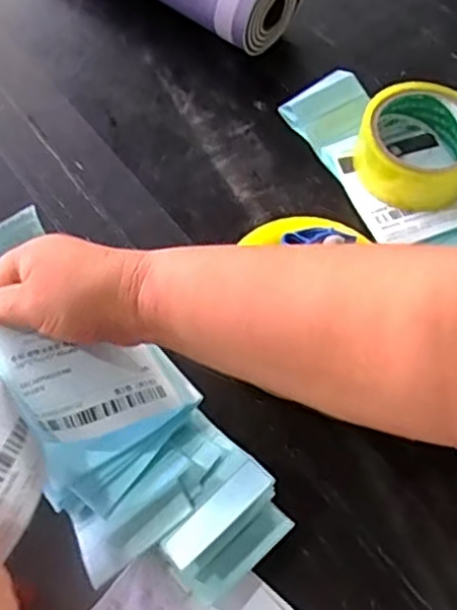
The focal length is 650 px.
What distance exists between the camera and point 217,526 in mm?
382

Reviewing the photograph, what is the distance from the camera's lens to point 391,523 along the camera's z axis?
434 millimetres

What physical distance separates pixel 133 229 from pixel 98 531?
232 mm

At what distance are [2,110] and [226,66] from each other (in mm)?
213

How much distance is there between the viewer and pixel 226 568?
1.318ft

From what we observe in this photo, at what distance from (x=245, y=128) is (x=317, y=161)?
0.234ft

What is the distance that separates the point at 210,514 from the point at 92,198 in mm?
281

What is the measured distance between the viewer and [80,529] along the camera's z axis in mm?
417

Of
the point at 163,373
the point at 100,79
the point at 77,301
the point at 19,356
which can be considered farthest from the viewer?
the point at 100,79

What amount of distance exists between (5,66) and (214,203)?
0.857 ft

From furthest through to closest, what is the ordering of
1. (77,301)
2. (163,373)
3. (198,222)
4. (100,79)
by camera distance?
(100,79)
(198,222)
(163,373)
(77,301)

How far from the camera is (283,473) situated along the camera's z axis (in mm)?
446

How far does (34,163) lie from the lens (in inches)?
21.81

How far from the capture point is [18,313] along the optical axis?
0.369 meters

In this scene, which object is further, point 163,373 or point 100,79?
point 100,79

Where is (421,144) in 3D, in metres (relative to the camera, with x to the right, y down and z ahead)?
(0.165, -0.139, 0.555)

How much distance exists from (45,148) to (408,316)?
1.257 feet

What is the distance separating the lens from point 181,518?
0.393m

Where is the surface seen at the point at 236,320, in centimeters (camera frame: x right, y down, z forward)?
(0.4, 0.7, 34.2)

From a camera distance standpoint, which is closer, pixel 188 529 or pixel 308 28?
pixel 188 529

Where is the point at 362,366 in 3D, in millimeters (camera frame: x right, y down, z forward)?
(65, 30, 323)

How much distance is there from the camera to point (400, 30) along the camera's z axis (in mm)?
611

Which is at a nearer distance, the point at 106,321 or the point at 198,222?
the point at 106,321
